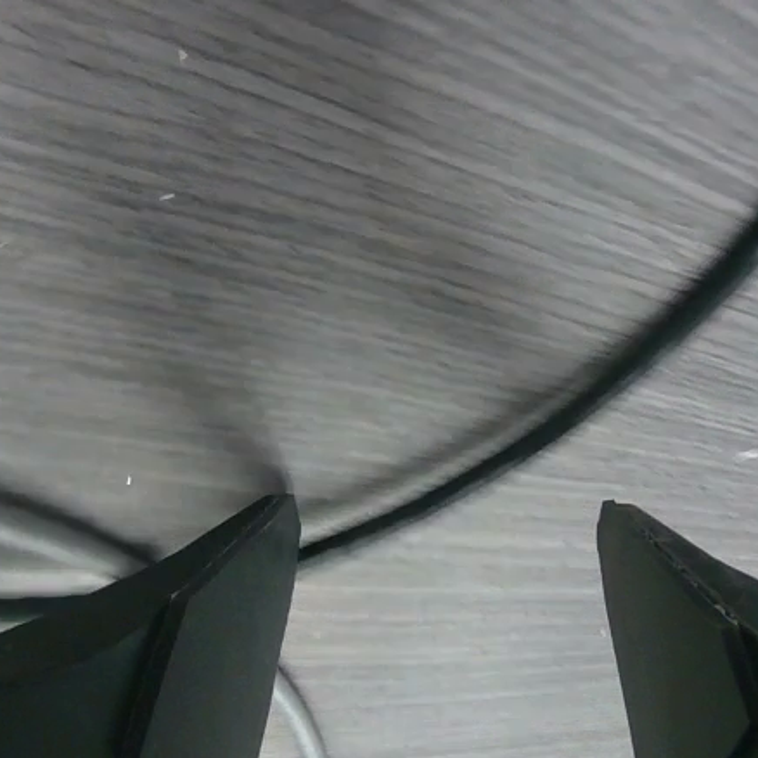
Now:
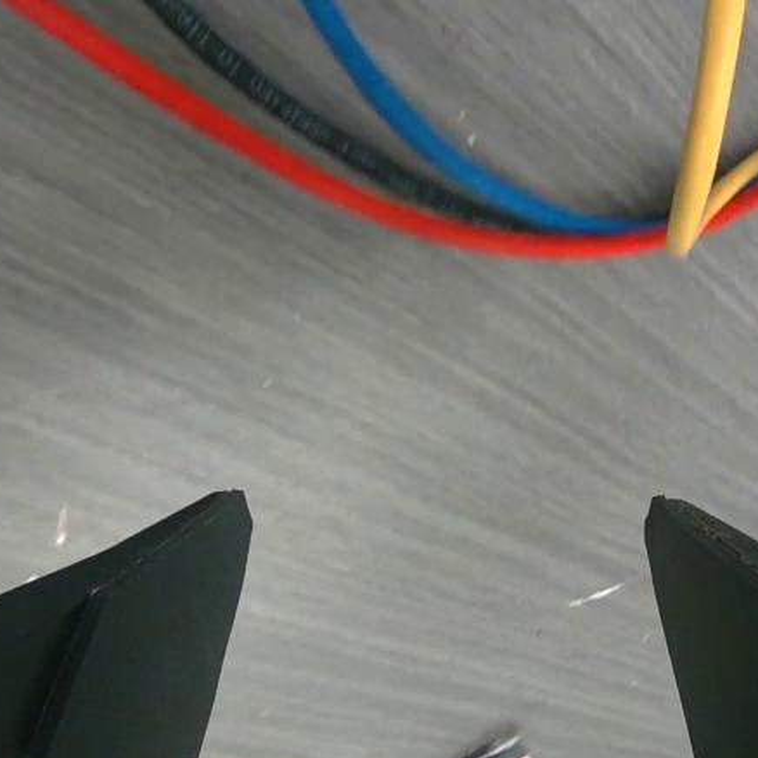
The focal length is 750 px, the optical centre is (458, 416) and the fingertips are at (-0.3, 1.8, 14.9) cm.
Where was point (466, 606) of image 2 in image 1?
[583, 481]
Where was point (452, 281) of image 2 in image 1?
out of view
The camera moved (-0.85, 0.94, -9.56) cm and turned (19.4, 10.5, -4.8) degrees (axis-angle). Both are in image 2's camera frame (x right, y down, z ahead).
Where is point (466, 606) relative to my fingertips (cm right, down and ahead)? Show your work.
Match in image 1: (583, 481)
Lens distortion: small
Corrected for the turn = (583, 481) rotated by (-19.4, -10.5, 4.8) degrees = (431, 759)
Disparity in y = 759 - 606 = 153 px
Pixels from centre = 759 - 416 = 343 px
Depth = (focal length * move down - pixels from centre * move ahead) / disparity = (750 * 0.94 - 343 * (-9.56)) / 153 = (705 - (-3279.08)) / 153 = 3984.08 / 153 = 26.0 cm
Right of the camera = (x - centre x) * depth / focal length = (466 - 458) * 26.0 / 750 = 0.3 cm
Down from the camera = (y - centre y) * depth / focal length = (606 - 416) * 26.0 / 750 = 6.6 cm
From the fingertips = (right, down, depth) - fingertips = (0.3, 6.6, 26.0) - (-0.3, 1.8, 14.9) = (0.6, 4.8, 11.1) cm
If I closed now, would that point be between the fingertips? no
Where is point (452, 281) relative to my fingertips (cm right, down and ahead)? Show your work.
Match in image 1: out of view, so can't triangulate
Depth: about 20.7 cm
Right of the camera = (x - centre x) * depth / focal length = (452 - 458) * 20.7 / 750 = -0.2 cm
Down from the camera = (y - centre y) * depth / focal length = (281 - 416) * 20.7 / 750 = -3.7 cm
From the fingertips = (right, down, depth) - fingertips = (-0.2, -3.7, 20.7) - (-0.3, 1.8, 14.9) = (0.1, -5.5, 5.8) cm
If I closed now, would that point be between the fingertips? no
